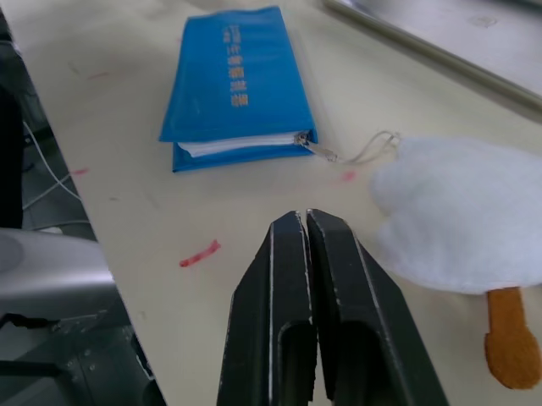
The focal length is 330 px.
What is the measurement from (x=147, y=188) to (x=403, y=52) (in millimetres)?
230

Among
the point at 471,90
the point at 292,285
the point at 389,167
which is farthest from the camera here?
the point at 471,90

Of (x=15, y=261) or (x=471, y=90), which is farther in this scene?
(x=15, y=261)

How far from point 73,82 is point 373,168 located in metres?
0.26

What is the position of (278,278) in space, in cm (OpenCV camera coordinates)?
(0.1, 1.5, 6.5)

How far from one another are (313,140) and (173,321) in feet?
0.40

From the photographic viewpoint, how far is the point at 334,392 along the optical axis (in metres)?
0.07

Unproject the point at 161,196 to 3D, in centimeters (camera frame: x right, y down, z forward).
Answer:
(-6.0, -0.2, 18.1)

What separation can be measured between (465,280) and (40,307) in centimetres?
39.1

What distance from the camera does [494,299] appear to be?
0.12 meters

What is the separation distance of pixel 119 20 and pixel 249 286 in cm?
40.6

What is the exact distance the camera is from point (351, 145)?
0.19m

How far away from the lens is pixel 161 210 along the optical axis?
17.4 centimetres

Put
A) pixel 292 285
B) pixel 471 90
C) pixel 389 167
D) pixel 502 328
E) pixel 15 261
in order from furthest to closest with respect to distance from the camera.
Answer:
pixel 15 261, pixel 471 90, pixel 389 167, pixel 502 328, pixel 292 285

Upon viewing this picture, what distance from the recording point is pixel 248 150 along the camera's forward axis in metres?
0.19

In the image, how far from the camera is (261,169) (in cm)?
18.8

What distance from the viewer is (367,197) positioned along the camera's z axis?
0.542 feet

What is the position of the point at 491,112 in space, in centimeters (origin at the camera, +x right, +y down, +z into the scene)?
(14.3, -5.8, 21.1)

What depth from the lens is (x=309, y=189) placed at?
0.17 meters

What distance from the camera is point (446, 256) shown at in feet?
0.41

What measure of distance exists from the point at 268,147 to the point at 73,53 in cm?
25.7

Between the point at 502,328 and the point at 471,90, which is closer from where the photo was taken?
the point at 502,328

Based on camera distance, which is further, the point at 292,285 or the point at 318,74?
the point at 318,74
